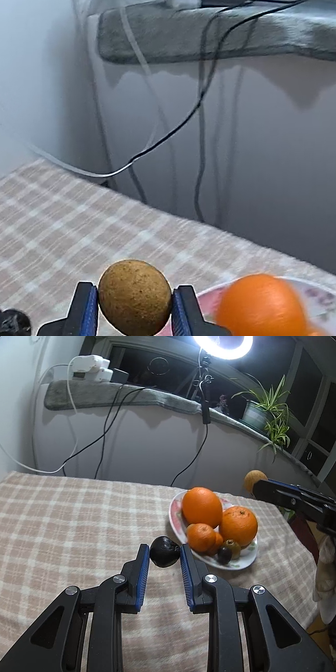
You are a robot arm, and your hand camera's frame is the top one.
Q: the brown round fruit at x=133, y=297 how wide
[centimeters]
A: 2.7 centimeters.
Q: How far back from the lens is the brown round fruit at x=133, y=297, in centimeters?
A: 11.2 centimeters.
